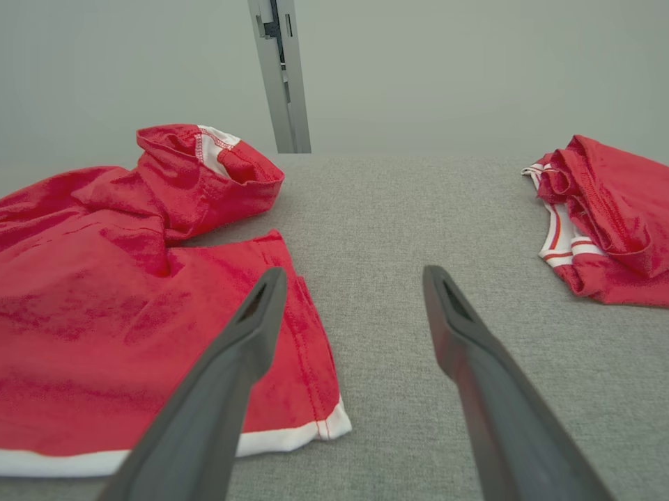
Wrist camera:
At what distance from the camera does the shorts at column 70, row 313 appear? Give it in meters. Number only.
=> 0.210
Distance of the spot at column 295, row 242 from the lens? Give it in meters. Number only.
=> 0.280
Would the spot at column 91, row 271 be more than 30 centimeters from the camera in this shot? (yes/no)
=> No
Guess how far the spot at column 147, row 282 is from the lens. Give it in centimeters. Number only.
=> 21.6
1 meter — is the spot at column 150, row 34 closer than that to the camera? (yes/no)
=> Yes
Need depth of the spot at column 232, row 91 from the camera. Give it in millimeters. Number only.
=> 703
